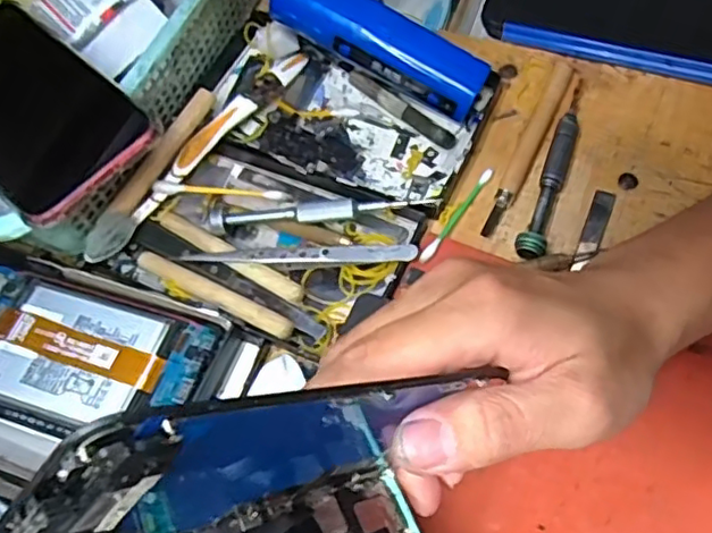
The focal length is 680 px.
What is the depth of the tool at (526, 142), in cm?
40.4
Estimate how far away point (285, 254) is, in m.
0.364
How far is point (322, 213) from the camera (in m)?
0.374
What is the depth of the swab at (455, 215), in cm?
38.3
